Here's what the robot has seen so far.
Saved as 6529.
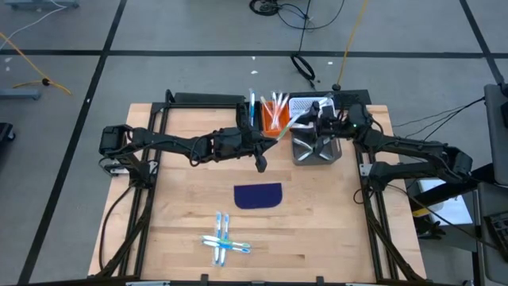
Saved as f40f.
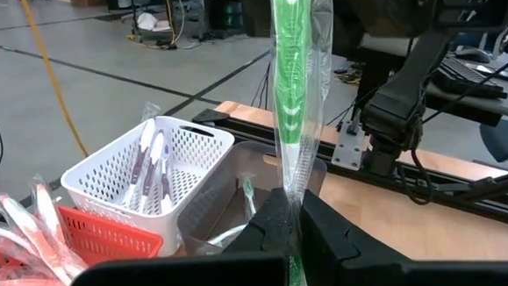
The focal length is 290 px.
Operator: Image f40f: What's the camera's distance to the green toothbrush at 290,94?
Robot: I'd say 93 millimetres.
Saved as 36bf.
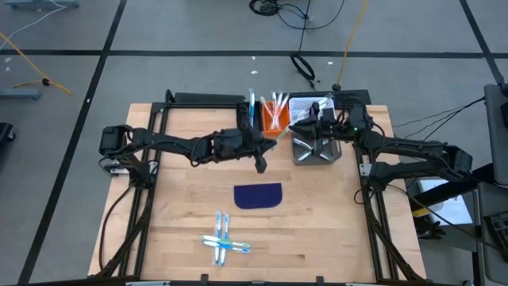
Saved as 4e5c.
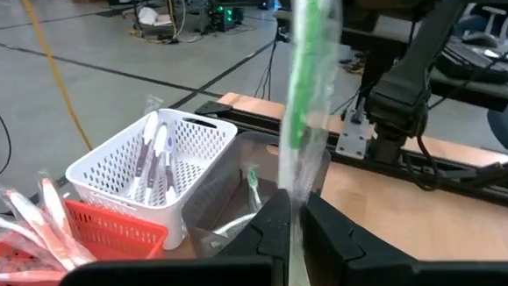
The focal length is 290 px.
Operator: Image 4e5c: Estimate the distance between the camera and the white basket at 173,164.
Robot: That's 450 millimetres.
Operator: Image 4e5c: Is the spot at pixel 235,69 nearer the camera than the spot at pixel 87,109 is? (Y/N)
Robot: N
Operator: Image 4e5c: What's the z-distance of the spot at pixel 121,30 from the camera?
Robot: Roughly 4346 millimetres from the viewpoint.
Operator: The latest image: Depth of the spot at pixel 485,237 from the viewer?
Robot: Roughly 372 millimetres from the viewpoint.
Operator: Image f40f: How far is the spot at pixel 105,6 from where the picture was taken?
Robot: 5444 millimetres, roughly.
